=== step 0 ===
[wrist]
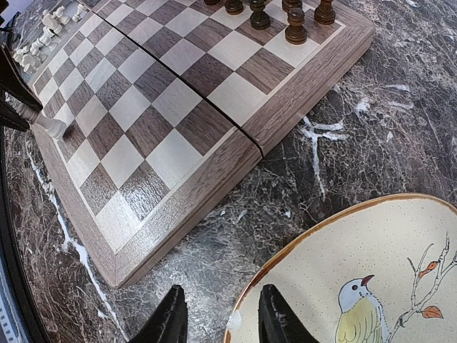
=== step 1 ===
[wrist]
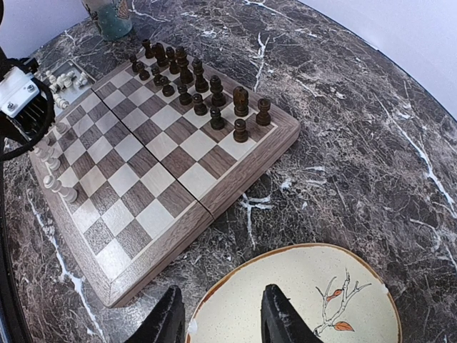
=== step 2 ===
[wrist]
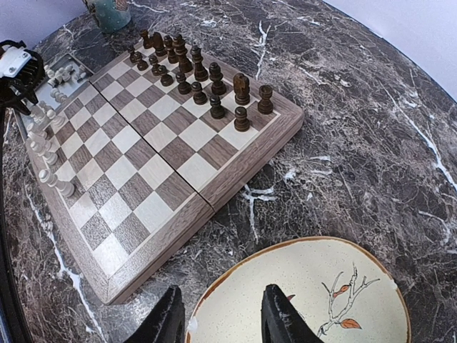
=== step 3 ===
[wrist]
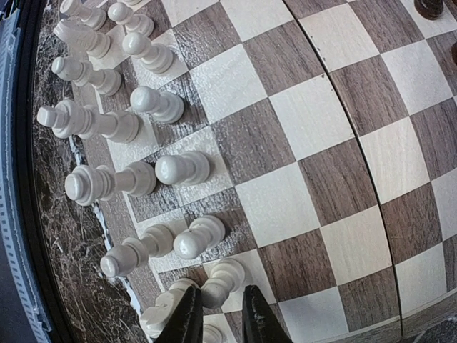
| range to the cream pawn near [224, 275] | 0.101 m |
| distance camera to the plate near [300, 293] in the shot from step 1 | 0.200 m |
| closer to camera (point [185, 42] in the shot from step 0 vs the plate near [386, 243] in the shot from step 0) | the plate near [386, 243] in the shot from step 0 |
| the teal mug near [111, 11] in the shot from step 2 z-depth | 0.385 m |
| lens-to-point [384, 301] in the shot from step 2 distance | 0.165 m |
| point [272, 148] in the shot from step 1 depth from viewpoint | 0.254 m |
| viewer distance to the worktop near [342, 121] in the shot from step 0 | 0.161 m |
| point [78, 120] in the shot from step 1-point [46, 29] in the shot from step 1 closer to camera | point [78, 120] in the shot from step 1 |
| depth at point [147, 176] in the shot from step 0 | 0.160 m |
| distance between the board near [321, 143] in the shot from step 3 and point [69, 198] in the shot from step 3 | 0.195 m |
